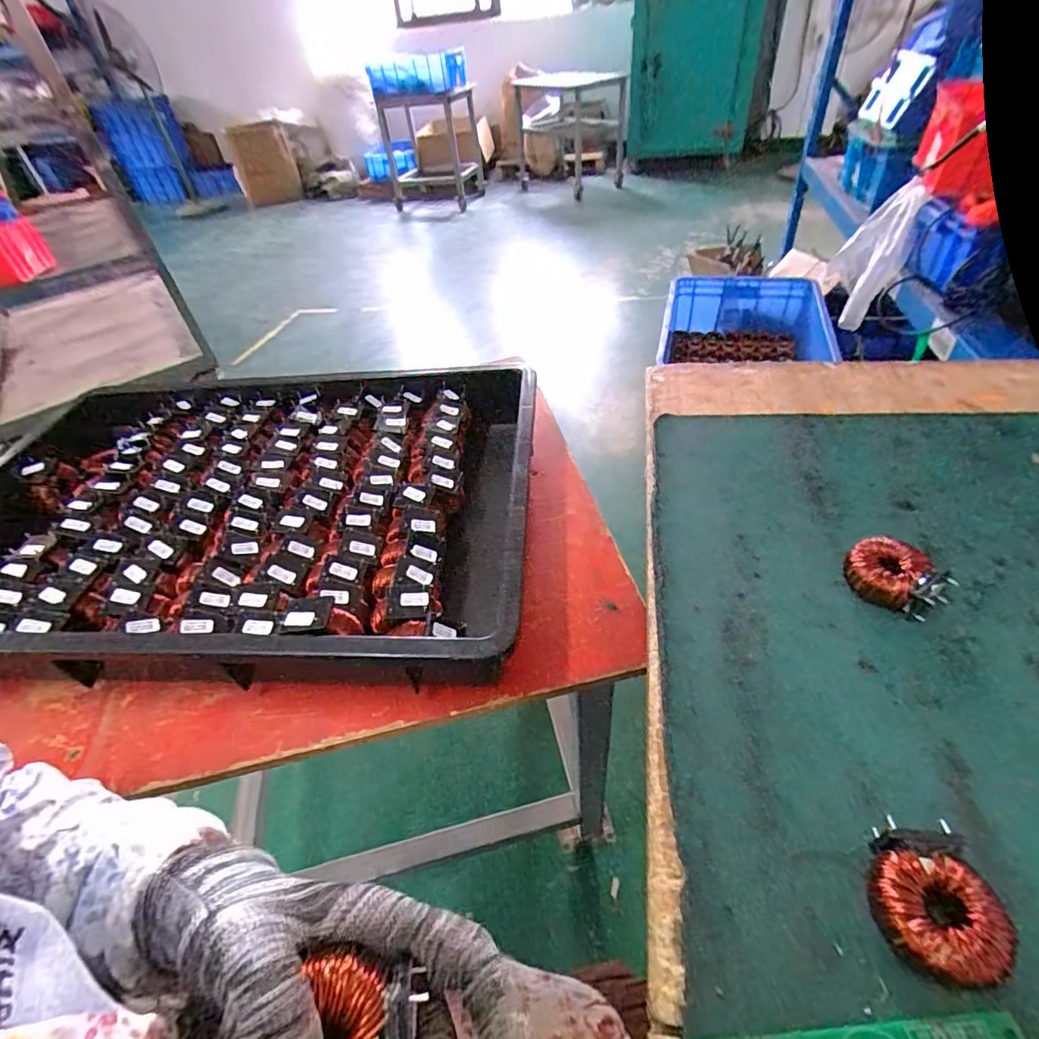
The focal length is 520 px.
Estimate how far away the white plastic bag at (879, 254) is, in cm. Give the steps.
Edges: (920, 176), (840, 329)
True span ≈ 41.3 cm
Span in pixels = √((920 - 840)² + (329 - 176)²) = 173 px
Distance from the camera = focal length × true span / span in pixels = 520 × 41.3 / 173 = 124.1 cm
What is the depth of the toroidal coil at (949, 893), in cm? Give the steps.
Edges: (886, 818), (993, 988)
True span ≈ 9.4 cm
Span in pixels = √((993 - 886)² + (988 - 818)²) = 201 px
Distance from the camera = focal length × true span / span in pixels = 520 × 9.4 / 201 = 24.3 cm
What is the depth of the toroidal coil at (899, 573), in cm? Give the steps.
Edges: (846, 552), (947, 603)
True span ≈ 8.1 cm
Span in pixels = √((947 - 846)² + (603 - 552)²) = 113 px
Distance from the camera = focal length × true span / span in pixels = 520 × 8.1 / 113 = 37.3 cm
